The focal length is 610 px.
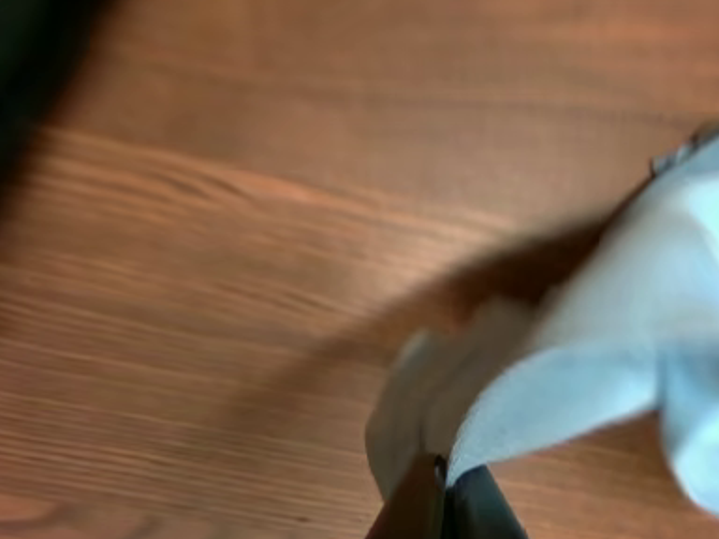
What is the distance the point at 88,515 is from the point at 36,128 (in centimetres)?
17.4

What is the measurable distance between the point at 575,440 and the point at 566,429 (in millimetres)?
13

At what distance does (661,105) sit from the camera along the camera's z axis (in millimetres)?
298

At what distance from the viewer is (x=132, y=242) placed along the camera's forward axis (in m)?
0.29

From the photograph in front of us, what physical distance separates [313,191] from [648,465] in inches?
8.43

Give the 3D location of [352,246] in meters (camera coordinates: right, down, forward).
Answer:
(-0.002, -0.011, 0.293)

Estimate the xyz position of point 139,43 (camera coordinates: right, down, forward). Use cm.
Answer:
(-10.0, -10.4, 29.8)

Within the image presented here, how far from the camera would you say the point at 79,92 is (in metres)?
0.30

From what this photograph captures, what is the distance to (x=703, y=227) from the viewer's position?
0.28 metres

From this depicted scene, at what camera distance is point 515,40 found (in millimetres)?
300

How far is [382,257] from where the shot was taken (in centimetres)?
29.3

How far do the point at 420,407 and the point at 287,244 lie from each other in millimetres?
98

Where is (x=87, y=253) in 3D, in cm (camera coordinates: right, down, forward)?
(-12.0, -0.7, 29.2)

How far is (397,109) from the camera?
0.976 feet

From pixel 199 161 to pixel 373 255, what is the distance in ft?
0.30

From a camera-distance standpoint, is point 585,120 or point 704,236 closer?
point 704,236

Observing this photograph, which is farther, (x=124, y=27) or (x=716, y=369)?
(x=124, y=27)

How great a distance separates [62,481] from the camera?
0.29m

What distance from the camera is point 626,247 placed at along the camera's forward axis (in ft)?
0.92

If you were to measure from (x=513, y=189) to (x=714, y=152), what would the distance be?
109mm
